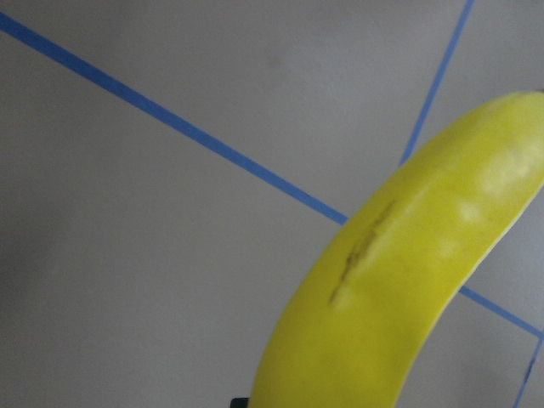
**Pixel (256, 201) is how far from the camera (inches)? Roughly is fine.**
14 in

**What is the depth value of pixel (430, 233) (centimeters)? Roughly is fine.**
12 cm

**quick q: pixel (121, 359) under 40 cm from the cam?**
yes

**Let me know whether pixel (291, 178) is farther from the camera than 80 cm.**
no

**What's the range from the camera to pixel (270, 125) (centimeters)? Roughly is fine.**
34 cm

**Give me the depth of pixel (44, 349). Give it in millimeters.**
288 mm

